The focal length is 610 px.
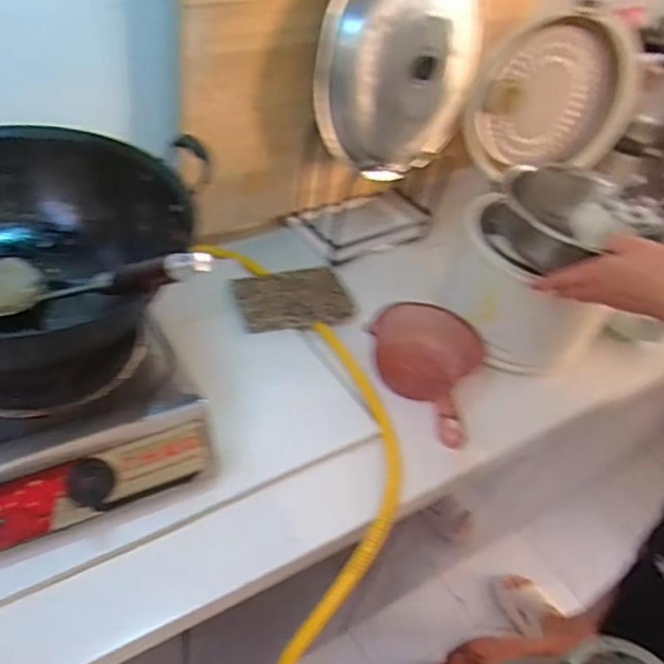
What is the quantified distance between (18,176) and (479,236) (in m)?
0.61

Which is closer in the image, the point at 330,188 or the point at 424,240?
the point at 330,188

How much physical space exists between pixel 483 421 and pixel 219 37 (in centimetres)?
67.4

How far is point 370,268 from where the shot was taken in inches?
42.09

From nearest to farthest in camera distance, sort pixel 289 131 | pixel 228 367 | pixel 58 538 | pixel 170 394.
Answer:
pixel 58 538 → pixel 170 394 → pixel 228 367 → pixel 289 131

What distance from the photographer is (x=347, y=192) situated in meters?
1.04

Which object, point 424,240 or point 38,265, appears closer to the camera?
point 38,265

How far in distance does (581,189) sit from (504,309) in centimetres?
17.6

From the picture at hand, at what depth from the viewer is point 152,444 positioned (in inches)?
25.15

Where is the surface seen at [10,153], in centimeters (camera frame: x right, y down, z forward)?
(-37.7, -20.8, 69.9)

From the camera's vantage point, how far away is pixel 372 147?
3.298 ft

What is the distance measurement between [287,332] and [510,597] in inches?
41.25

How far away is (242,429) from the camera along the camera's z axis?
812 millimetres

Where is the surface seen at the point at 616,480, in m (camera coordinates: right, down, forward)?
(0.765, 0.411, 1.717)

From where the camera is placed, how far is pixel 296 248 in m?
1.15

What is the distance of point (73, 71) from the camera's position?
3.748 feet

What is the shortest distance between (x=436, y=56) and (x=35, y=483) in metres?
0.82

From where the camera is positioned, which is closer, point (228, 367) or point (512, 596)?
point (228, 367)

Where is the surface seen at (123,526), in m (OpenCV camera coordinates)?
(-0.230, 0.214, 0.629)

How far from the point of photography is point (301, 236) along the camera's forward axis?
1120 mm

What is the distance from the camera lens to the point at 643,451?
1.73 meters

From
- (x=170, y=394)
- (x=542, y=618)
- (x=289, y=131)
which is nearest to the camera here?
(x=170, y=394)

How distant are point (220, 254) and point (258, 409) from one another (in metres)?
0.30
